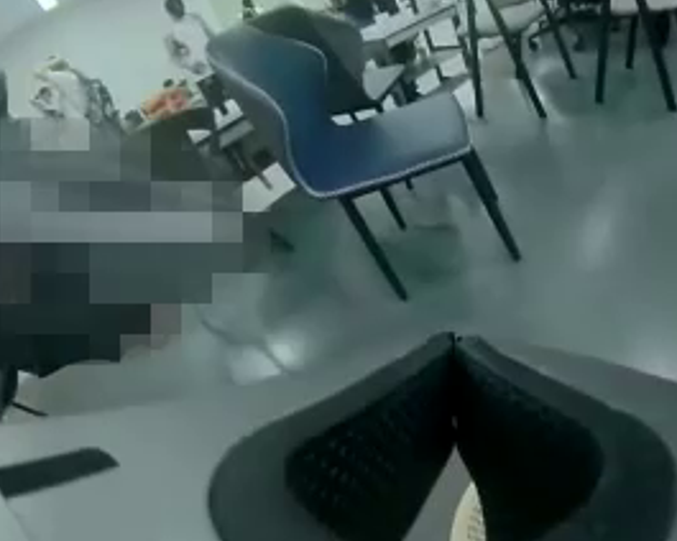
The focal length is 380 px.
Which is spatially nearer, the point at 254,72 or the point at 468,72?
the point at 254,72

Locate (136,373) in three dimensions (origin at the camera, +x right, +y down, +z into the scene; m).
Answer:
(-0.772, 0.415, 1.540)

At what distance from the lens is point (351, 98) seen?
1239mm

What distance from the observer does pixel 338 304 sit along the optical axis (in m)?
1.306

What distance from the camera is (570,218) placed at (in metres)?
1.054

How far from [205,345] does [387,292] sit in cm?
69.3

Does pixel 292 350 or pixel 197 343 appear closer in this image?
pixel 292 350

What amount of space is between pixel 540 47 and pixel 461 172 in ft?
4.921

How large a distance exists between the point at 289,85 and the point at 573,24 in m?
2.272

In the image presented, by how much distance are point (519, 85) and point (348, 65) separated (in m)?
1.218

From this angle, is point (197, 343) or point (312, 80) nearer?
point (312, 80)

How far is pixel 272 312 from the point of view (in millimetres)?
1432

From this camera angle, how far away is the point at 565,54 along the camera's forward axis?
1.549 meters

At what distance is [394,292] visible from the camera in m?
1.225

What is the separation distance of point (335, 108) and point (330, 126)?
0.412 ft

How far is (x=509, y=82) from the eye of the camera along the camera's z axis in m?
1.882

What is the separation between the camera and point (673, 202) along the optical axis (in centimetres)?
87.1

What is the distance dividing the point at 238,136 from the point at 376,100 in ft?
2.746

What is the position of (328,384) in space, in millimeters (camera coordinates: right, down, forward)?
(-33, 308, 1113)

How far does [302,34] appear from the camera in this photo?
1.043 metres

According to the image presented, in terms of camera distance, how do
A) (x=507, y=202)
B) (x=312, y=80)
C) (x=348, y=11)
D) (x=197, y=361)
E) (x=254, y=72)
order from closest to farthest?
1. (x=254, y=72)
2. (x=312, y=80)
3. (x=507, y=202)
4. (x=197, y=361)
5. (x=348, y=11)

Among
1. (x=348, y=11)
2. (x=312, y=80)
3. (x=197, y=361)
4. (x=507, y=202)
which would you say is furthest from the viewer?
(x=348, y=11)

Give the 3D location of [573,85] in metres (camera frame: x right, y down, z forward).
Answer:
(1.173, -0.903, 1.552)
